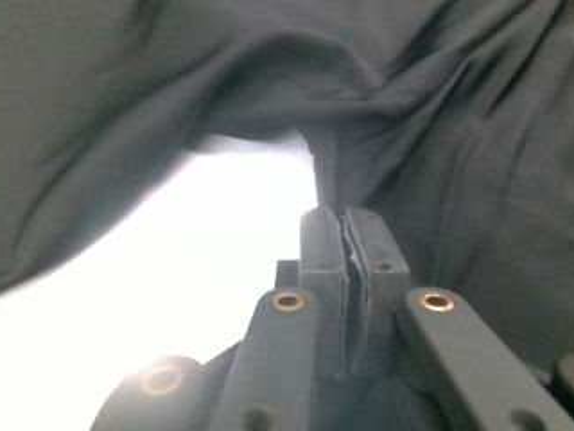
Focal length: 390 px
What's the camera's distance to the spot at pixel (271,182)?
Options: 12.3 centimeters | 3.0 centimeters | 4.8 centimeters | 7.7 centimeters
12.3 centimeters
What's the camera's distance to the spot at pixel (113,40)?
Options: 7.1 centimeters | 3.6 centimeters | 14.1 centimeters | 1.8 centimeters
14.1 centimeters
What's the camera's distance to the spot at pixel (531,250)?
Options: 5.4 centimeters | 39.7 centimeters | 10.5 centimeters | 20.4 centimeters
10.5 centimeters
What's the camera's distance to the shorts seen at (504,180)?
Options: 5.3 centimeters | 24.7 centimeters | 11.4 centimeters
11.4 centimeters
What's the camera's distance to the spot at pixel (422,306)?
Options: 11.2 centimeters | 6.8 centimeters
6.8 centimeters
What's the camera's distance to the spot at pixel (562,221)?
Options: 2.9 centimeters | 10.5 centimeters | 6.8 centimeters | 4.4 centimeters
10.5 centimeters
